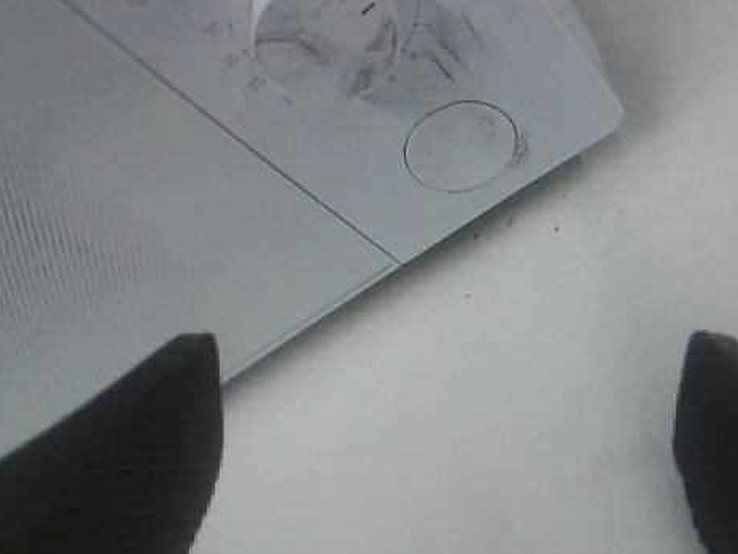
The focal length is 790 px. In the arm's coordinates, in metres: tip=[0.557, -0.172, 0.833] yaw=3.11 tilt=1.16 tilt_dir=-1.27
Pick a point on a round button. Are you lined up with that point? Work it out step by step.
Round button: pixel (460, 144)
Going straight down, the gripper lands at: (701, 547)
Error right in the picture ≈ -0.037 m
Error up in the picture ≈ 0.114 m
Picture right, in the arm's axes = (cos(yaw), sin(yaw)) = (cos(3.11), sin(3.11)) = (-1.000, 0.032)
Picture up, in the arm's axes = (-sin(yaw), cos(yaw)) = (-0.032, -1.000)
Move = error right · picture right + error up · picture up = -0.037 · (-1.000, 0.032) + 0.114 · (-0.032, -1.000) = (0.033, -0.115) m
Target = tip + move = (0.557, -0.172) + (0.033, -0.115) = (0.590, -0.287) m
Distance to move = √(0.033² + (-0.115)²) = 0.120 m
Lined up (within 0.02 m)? 0.120 ≥ 0.02, so no
